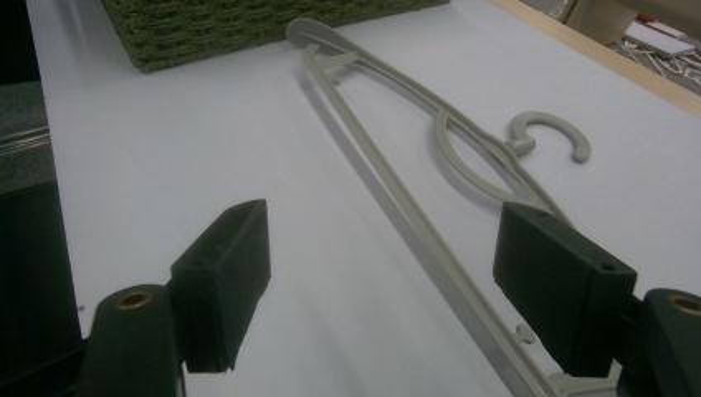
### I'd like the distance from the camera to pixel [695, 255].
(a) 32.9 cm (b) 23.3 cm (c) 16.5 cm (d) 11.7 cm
(b)

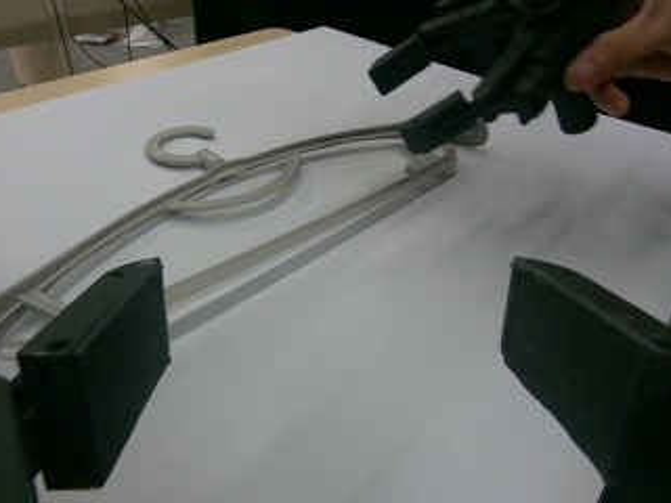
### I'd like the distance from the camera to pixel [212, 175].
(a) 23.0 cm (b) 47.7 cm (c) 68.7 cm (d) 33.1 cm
(d)

